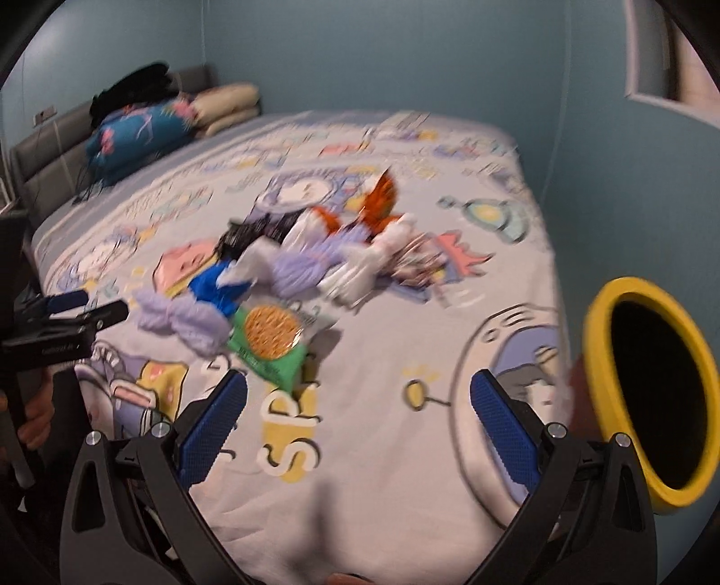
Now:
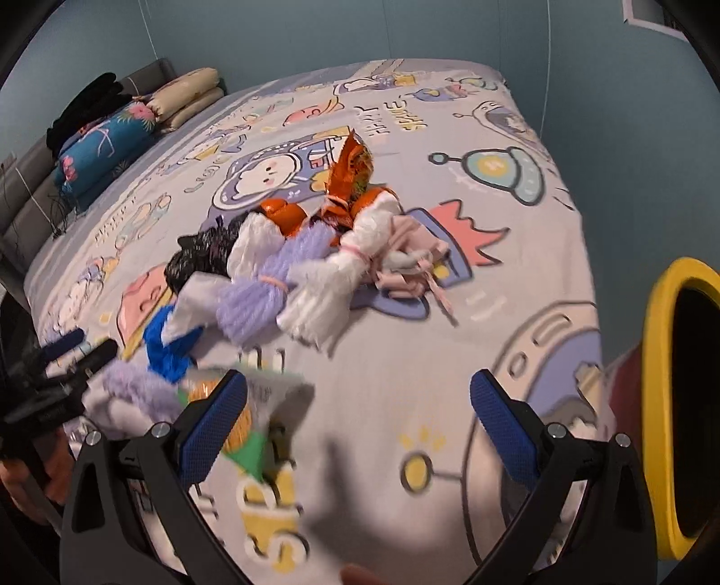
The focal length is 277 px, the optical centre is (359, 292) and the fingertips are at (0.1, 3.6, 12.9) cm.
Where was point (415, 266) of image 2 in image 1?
[424, 262]
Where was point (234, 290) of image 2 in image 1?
[290, 257]
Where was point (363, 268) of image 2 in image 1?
[387, 259]
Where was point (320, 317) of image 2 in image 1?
[356, 281]
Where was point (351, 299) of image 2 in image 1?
[375, 279]
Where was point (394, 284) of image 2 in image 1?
[407, 274]
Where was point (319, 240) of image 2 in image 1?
[358, 235]
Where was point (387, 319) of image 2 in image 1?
[399, 296]
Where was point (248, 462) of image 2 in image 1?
[286, 370]
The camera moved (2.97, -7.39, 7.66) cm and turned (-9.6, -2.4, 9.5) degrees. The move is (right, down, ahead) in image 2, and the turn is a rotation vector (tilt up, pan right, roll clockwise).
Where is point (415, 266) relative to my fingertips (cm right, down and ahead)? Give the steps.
Same point in image 1: (424, 262)
Lens distortion: small
Corrected for the turn = (424, 262) rotated by (9.6, 2.4, -9.5) degrees = (429, 201)
Disparity in y = 201 - 266 = -65 px
Pixels from centre = 201 - 292 = -91 px
Depth = (focal length · move down - pixels from centre · move ahead) / disparity = (277 · (-7.39) - (-91) · 7.66) / (-65) = (-2047.03 - (-697.06)) / (-65) = -1349.97 / (-65) = 20.8 cm
Right of the camera = (x - centre x) · depth / focal length = (415 - 359) · 20.8 / 277 = 4.2 cm
Down from the camera = (y - centre y) · depth / focal length = (266 - 292) · 20.8 / 277 = -2.0 cm
From the fingertips = (right, down, depth) - fingertips = (4.2, -2.0, 20.8) - (0.1, 3.6, 12.9) = (4.1, -5.6, 7.9) cm
Between the fingers? no
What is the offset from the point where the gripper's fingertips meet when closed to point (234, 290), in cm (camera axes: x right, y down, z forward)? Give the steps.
Same point in image 1: (290, 257)
Lens distortion: small
Corrected for the turn = (290, 257) rotated by (9.6, 2.4, -9.5) degrees = (291, 221)
Disparity in y = 221 - 290 = -69 px
Pixels from centre = 221 - 292 = -71 px
Depth = (focal length · move down - pixels from centre · move ahead) / disparity = (277 · (-7.39) - (-71) · 7.66) / (-69) = (-2047.03 - (-543.86)) / (-69) = -1503.17 / (-69) = 21.8 cm
Right of the camera ≈ -10.6 cm
Down from the camera ≈ -0.2 cm
From the fingertips = (right, down, depth) - fingertips = (-10.6, -0.2, 21.8) - (0.1, 3.6, 12.9) = (-10.7, -3.8, 8.9) cm
Between the fingers? no
